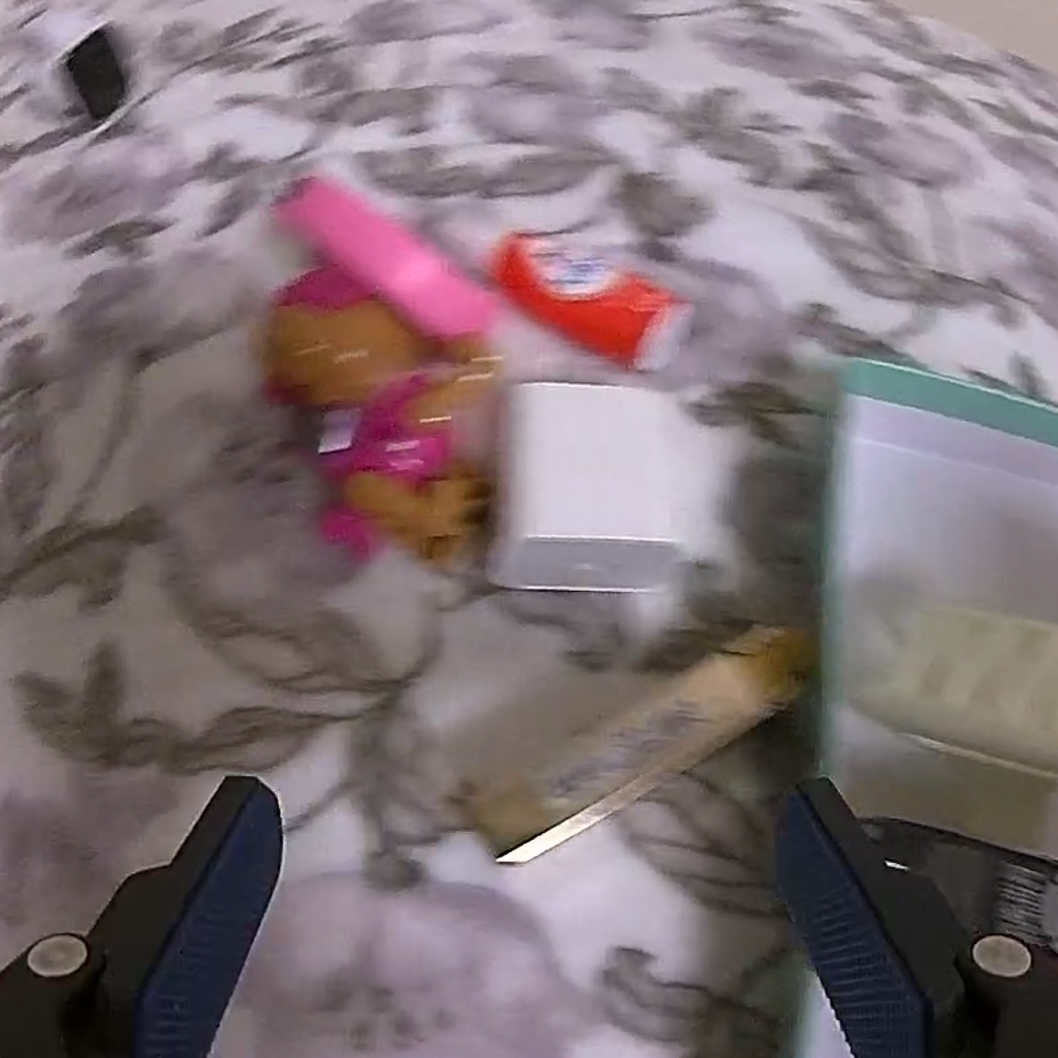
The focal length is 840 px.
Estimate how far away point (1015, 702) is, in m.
0.145
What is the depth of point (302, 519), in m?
0.205
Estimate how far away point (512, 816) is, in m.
0.160
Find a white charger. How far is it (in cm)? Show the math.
Pixel: (589, 454)
Endpoints: (583, 589), (588, 383)
Size in pixels = √((588 - 583)² + (589 - 383)²) = 206 px
Actual size ≈ 4.8 cm
Depth = focal length × actual size / size in pixels = 840 × 4.8 / 206 = 19.6 cm
